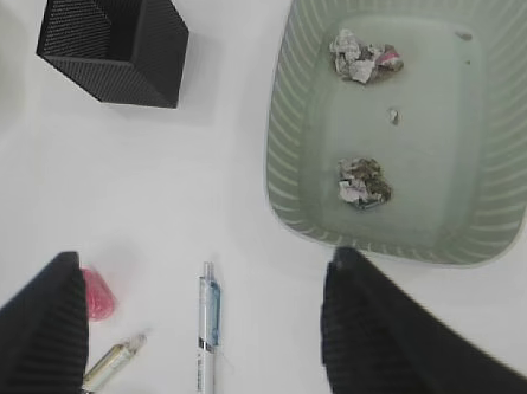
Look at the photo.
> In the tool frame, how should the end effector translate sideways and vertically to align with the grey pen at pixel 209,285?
The gripper should go 0.4in to the right and 8.1in down.
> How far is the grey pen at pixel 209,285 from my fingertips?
About 12.9in straight-line.
